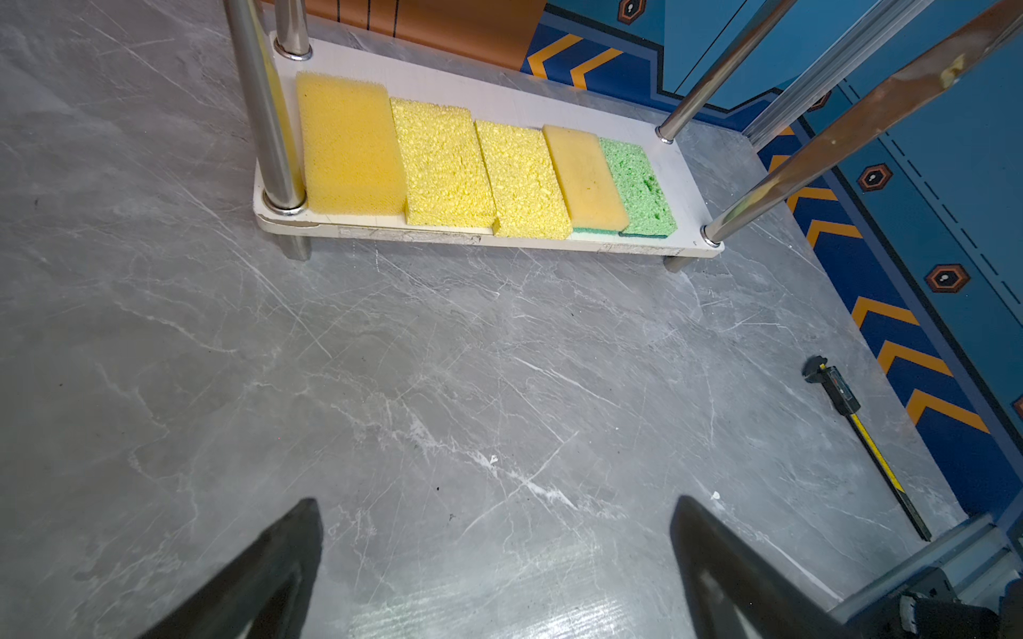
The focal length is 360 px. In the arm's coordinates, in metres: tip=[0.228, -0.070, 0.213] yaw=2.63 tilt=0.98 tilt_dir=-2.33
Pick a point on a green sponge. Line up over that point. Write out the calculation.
Green sponge: pixel (651, 222)
Spot straight below the gripper: (398, 515)
Gap right in the image: about 0.224 m
Gap up in the image: about 0.255 m
Image right, in the arm's axes = (cos(yaw), sin(yaw)) = (cos(2.63), sin(2.63)) = (-0.872, 0.490)
Image up, in the arm's axes = (-sin(yaw), cos(yaw)) = (-0.490, -0.872)
Move = gap right * image right + gap up * image up = 0.224 * (-0.872, 0.490) + 0.255 * (-0.490, -0.872) = (-0.320, -0.113) m
Goal = tip + move = (0.228, -0.070) + (-0.320, -0.113) = (-0.092, -0.183) m
Distance to move = sqrt((-0.320)^2 + (-0.113)^2) = 0.339 m
Already lined up (within 0.02 m)? 0.339 >= 0.02, so no
